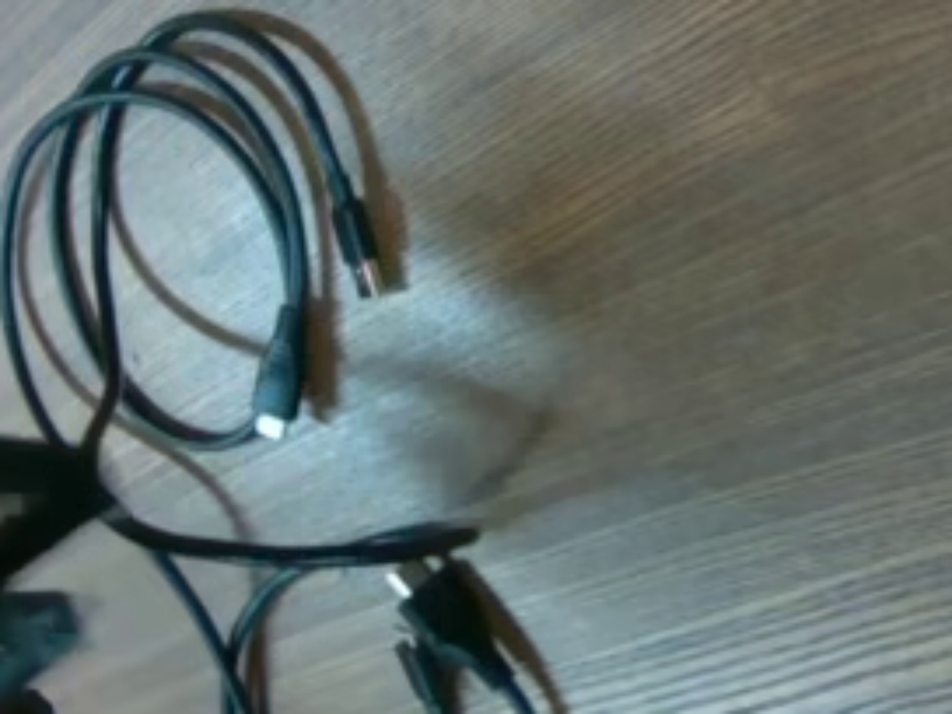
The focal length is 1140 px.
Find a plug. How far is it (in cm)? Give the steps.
Pixel: (446, 617)
Edge pixels: (417, 560), (474, 673)
Span in the image = √((474 - 417)² + (673 - 560)²) = 127 px
Real span ≈ 4.2 cm
Depth = focal length · real span / span in the image = 1140 · 4.2 / 127 = 37.7 cm
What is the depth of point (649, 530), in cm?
33.8
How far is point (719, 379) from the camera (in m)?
0.320
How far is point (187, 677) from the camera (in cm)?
44.3
